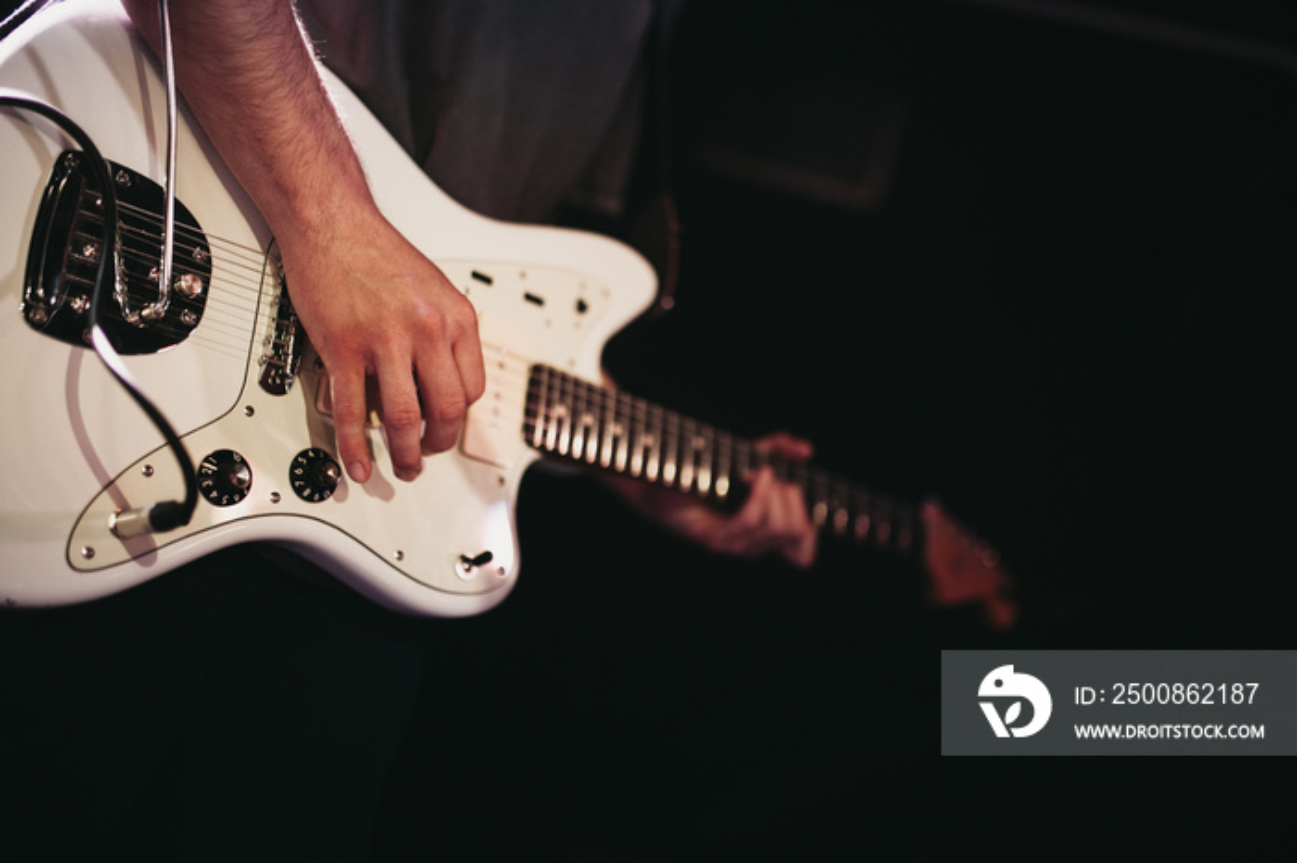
the guitar neck broader than 3 centimetres
a: Yes b: No

a: Yes

Work out how far the guitar neck is from the camera's viewpoint.
a: 250.6 centimetres b: 77.4 centimetres c: 450.9 centimetres d: 139.3 centimetres

b: 77.4 centimetres

